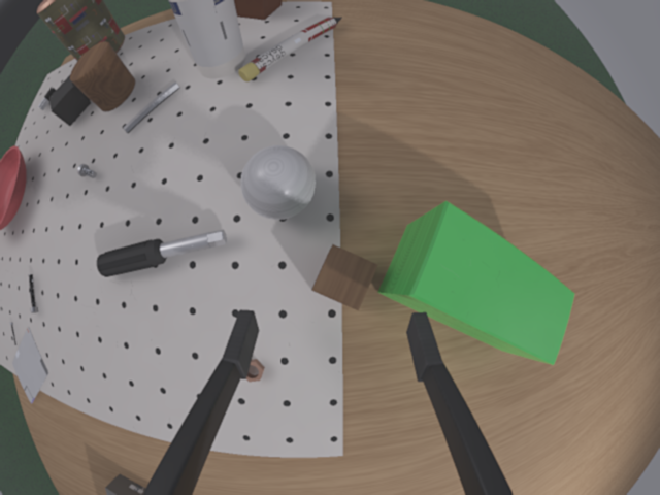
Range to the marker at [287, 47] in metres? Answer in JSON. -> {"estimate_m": 0.174}
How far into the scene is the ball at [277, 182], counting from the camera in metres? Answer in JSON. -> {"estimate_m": 0.125}
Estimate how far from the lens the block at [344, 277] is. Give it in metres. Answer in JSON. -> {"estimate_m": 0.136}
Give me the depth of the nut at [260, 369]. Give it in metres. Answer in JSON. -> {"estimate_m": 0.143}
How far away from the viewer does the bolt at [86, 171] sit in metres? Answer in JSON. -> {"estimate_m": 0.148}
